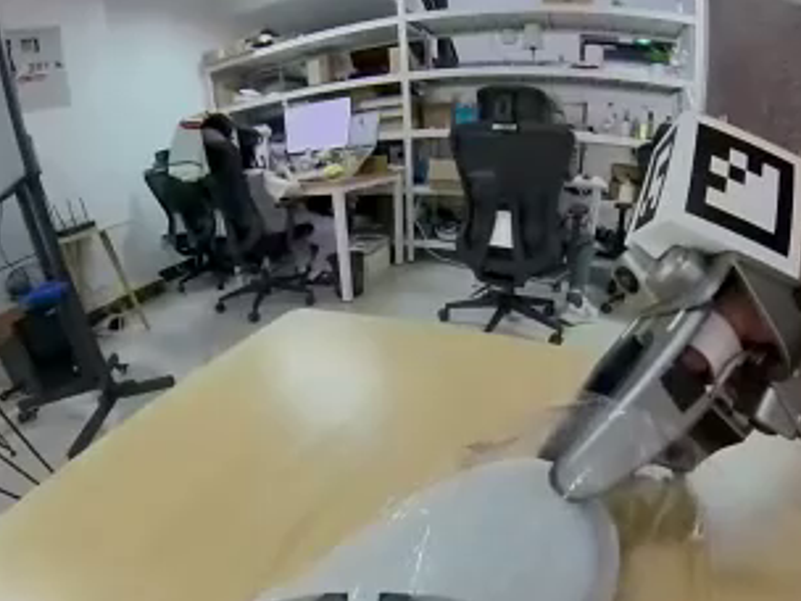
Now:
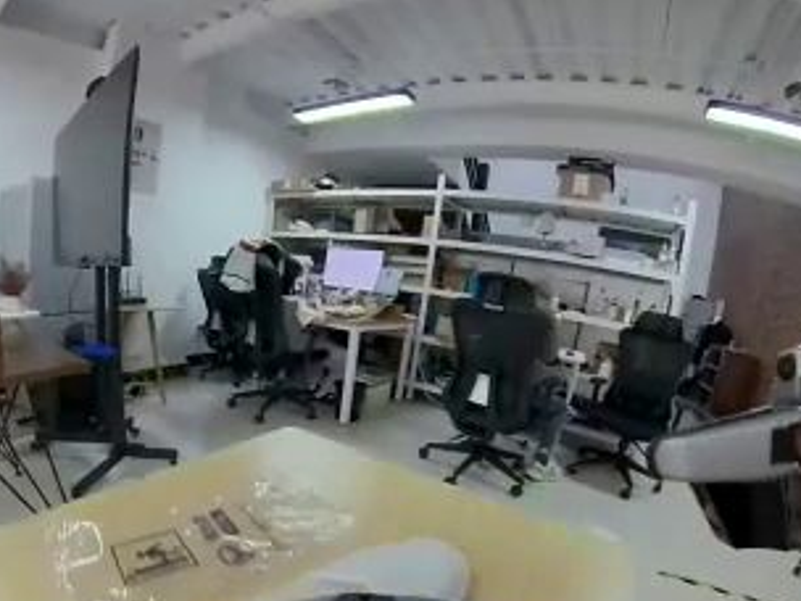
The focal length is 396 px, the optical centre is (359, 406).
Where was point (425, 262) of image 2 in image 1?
[400, 101]
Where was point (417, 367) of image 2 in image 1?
[414, 224]
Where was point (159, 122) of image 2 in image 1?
[54, 24]
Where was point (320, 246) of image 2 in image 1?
[274, 112]
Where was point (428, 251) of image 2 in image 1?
[400, 89]
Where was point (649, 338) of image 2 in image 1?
hidden
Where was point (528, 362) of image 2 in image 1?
[552, 188]
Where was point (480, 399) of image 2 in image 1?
[503, 241]
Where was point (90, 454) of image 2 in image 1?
[81, 407]
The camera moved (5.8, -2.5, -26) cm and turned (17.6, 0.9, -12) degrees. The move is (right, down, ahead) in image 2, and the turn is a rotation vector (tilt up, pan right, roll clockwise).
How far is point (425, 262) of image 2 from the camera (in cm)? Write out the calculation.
Match in image 1: (400, 101)
Lens distortion: too large to triangulate
Estimated depth ≈ 329.3 cm
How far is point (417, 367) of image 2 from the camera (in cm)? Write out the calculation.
Match in image 1: (414, 224)
Lens distortion: too large to triangulate
Estimated depth ≈ 357.7 cm
